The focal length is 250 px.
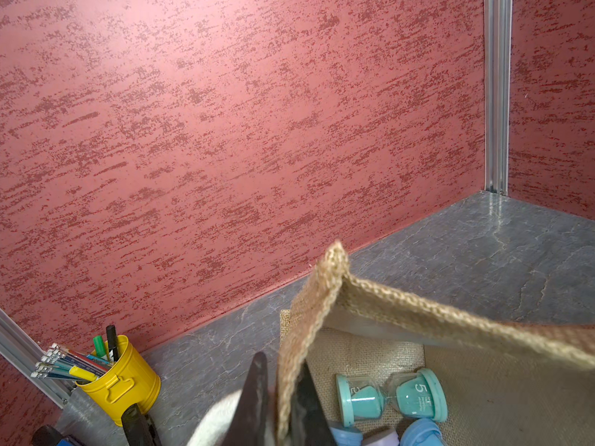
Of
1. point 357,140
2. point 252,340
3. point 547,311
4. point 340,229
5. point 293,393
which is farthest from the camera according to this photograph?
point 340,229

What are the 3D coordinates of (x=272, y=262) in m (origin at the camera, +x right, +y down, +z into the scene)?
(-0.065, 0.090, 0.618)

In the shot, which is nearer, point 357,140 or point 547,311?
point 547,311

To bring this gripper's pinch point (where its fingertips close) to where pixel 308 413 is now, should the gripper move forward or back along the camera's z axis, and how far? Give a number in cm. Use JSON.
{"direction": "back", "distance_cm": 3.2}

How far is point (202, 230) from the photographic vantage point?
53.9 cm

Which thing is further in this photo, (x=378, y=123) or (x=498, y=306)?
(x=378, y=123)

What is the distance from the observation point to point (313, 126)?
53.3cm

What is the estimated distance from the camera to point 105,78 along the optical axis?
399mm

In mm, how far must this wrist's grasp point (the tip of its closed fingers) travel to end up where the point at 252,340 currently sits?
459

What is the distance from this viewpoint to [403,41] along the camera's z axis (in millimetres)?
535

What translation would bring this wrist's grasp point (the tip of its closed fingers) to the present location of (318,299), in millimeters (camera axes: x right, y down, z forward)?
(15, -28, -15)

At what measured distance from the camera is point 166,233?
51.9 cm

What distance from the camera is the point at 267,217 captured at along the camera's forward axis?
573 millimetres

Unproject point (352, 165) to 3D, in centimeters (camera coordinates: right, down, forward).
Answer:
(12.4, -12.5, 59.1)

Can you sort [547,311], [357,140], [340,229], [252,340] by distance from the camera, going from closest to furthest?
[547,311] → [252,340] → [357,140] → [340,229]

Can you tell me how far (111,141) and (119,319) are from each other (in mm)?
381

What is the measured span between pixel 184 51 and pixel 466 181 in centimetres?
72.8

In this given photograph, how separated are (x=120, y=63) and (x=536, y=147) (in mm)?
867

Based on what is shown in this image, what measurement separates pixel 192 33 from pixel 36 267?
1.727 feet

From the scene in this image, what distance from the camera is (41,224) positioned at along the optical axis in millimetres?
446

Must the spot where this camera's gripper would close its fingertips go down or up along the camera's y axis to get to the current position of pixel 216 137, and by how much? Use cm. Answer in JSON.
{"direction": "up", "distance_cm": 20.9}

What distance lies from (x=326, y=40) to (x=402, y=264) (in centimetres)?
45.1

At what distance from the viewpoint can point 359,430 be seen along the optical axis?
25.1 cm

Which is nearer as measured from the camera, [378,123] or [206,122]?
[206,122]

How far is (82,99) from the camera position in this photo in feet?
1.310

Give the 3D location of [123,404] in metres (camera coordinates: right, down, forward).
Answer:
(-0.302, 0.293, 0.410)

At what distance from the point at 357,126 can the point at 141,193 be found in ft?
1.557
